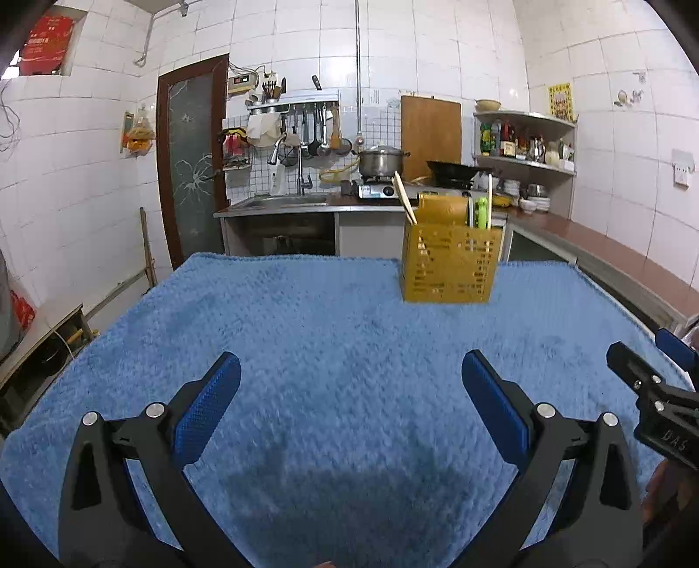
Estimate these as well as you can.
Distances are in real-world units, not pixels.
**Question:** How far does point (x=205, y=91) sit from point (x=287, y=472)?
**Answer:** 2164 mm

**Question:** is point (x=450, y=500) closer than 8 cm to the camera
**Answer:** nope

